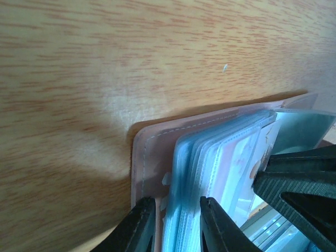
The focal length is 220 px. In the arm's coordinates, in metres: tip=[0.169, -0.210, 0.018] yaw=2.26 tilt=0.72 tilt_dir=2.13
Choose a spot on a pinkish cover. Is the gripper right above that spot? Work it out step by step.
Pinkish cover: pixel (150, 150)
Spot straight below the gripper: (177, 209)
Offset right in the image: about -0.006 m
Offset up in the image: about 0.030 m
Image right, in the arm's axes = (cos(yaw), sin(yaw)) = (cos(2.26), sin(2.26)) = (-0.636, 0.772)
Image up, in the arm's axes = (-sin(yaw), cos(yaw)) = (-0.772, -0.636)
Move = offset right * image right + offset up * image up = -0.006 * (-0.636, 0.772) + 0.030 * (-0.772, -0.636) = (-0.019, -0.024) m
Target = tip + move = (0.169, -0.210) + (-0.019, -0.024) = (0.150, -0.234) m
Distance to move = sqrt((-0.019)^2 + (-0.024)^2) = 0.031 m
Lined up (within 0.02 m)? 0.031 >= 0.02, so no
